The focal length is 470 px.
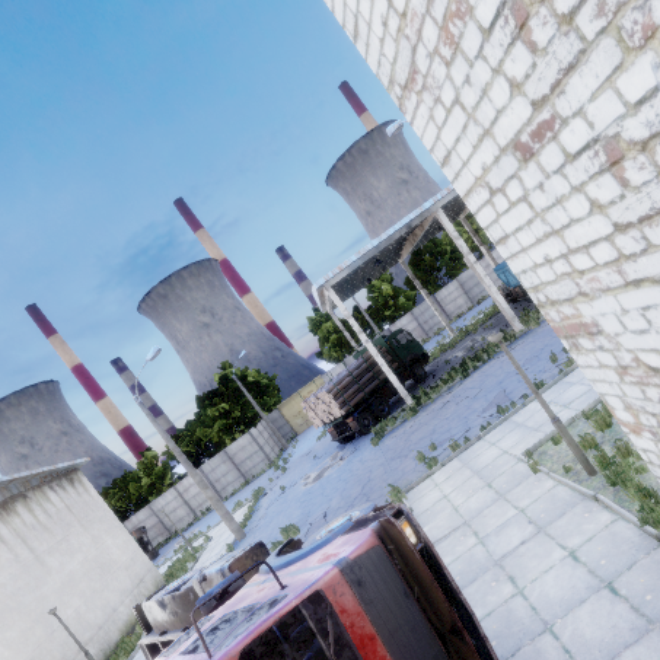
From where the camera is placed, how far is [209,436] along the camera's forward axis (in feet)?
144

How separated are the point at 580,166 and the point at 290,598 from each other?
472 centimetres

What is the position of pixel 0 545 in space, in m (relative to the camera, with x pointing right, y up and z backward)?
(-12.58, -8.35, -17.89)

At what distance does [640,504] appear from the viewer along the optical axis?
6.88 metres

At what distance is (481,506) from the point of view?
33.5 feet

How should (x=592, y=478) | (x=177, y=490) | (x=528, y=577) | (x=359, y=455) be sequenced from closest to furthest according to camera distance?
(x=528, y=577) → (x=592, y=478) → (x=359, y=455) → (x=177, y=490)

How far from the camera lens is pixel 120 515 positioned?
4299 cm

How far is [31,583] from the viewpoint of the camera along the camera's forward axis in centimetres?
1781

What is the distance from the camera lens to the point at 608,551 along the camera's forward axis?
6.50 metres

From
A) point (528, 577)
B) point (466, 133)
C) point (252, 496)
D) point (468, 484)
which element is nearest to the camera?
point (466, 133)

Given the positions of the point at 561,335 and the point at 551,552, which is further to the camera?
the point at 551,552

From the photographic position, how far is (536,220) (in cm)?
516

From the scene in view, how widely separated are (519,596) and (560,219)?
226 inches

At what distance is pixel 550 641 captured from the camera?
5731mm

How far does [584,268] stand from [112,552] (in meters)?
25.3

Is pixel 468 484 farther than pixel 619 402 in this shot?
Yes

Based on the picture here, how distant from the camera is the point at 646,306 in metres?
4.34

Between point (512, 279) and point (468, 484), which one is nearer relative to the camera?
point (468, 484)

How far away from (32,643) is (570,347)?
20198 mm

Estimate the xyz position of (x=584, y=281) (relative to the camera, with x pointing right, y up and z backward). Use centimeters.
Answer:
(279, 50, -501)

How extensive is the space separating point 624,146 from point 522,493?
26.3 ft

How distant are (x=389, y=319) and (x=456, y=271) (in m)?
9.10

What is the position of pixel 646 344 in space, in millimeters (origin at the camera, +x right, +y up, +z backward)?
(3291, -167, -4678)
